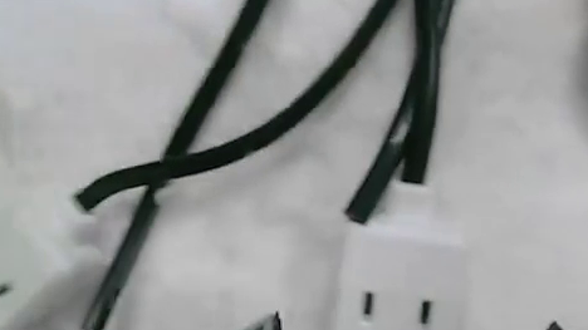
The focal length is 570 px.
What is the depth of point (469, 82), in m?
0.125
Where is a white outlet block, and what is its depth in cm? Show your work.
Location: (397, 329)
Edges: (338, 303), (463, 319)
Apparent span = sqrt((463 - 338)^2 + (319 - 303)^2) = 126 px
True span: about 2.8 cm
Distance = focal length * true span / apparent span = 570 * 2.8 / 126 = 12.7 cm
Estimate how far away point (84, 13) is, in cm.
13.6
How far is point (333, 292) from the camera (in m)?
0.140
